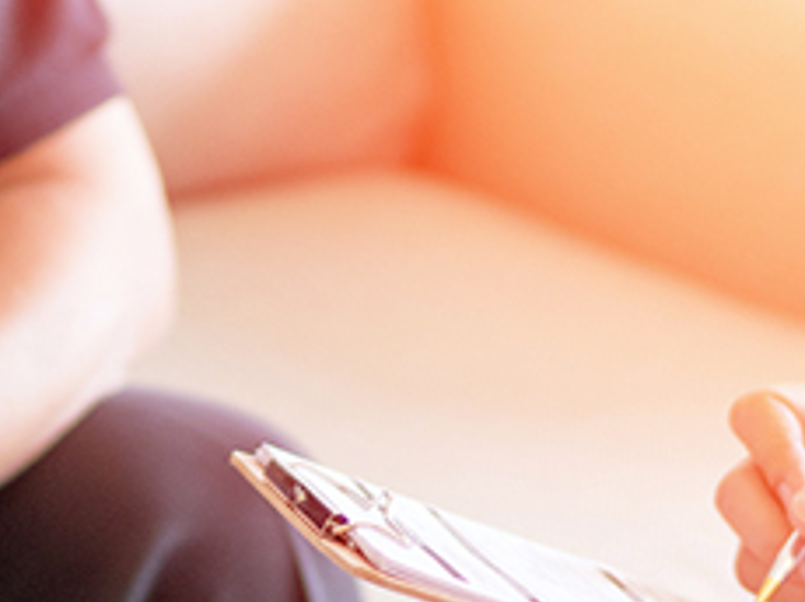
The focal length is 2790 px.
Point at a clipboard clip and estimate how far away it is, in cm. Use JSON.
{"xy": [341, 505], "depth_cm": 69.2}
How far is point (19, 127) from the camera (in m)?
1.08
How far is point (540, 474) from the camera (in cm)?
123.1
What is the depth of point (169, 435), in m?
1.01
